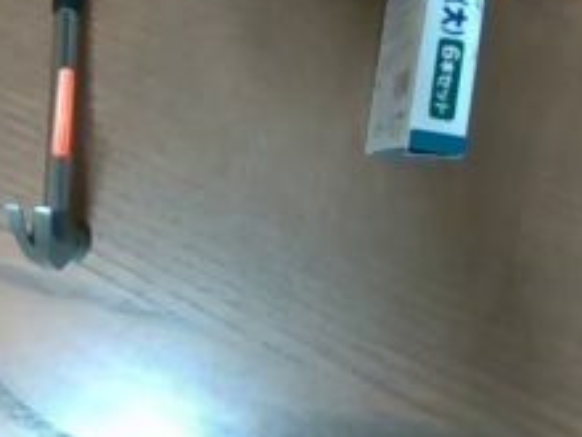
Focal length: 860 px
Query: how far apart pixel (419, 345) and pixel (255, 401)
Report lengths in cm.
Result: 7.4 cm
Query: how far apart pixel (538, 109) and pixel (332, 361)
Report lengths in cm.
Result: 14.1 cm
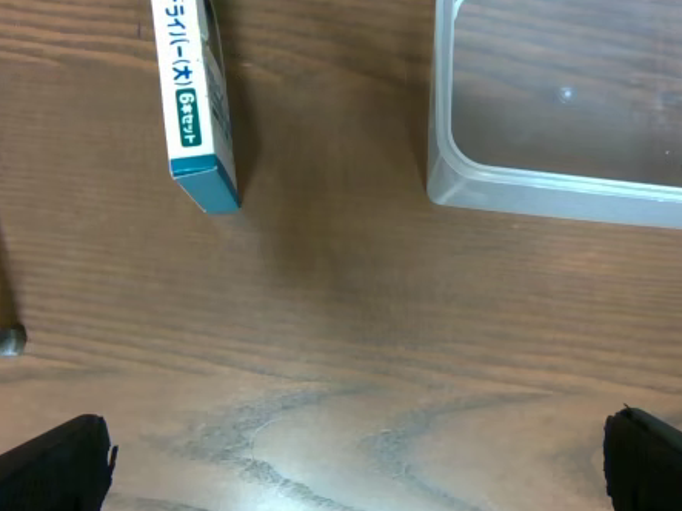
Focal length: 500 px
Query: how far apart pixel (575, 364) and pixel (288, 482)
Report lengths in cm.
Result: 17.9 cm
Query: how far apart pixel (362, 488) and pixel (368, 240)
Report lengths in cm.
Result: 14.1 cm
